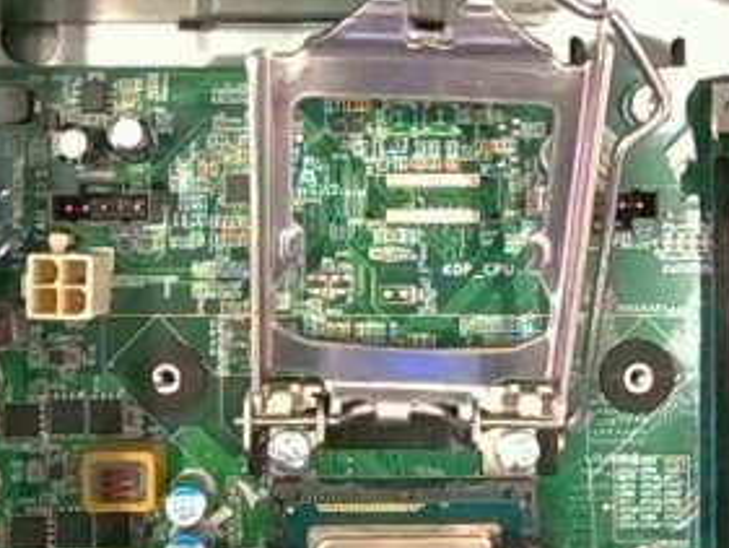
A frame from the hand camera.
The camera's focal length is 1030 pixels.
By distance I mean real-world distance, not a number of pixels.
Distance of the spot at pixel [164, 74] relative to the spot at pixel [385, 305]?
51 millimeters.
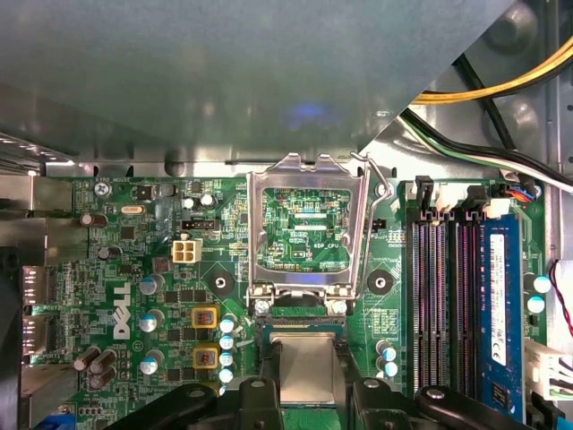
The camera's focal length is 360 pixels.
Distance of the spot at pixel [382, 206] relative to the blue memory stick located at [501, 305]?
65 millimeters.
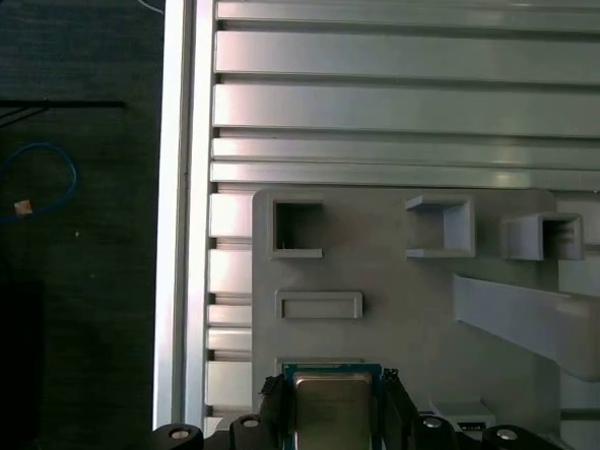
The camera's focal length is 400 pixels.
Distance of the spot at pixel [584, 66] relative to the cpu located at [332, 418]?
314 millimeters.
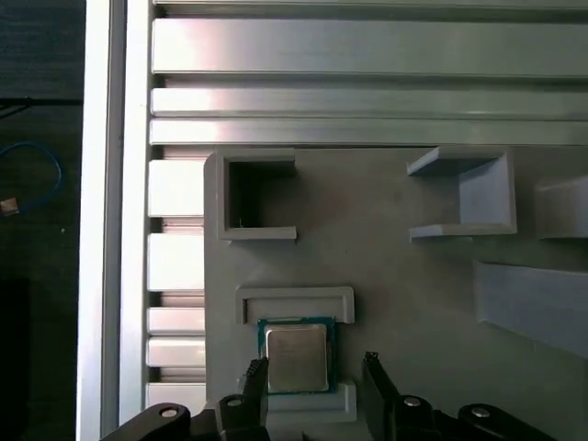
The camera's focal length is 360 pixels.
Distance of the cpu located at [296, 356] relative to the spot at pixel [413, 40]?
182 millimeters.
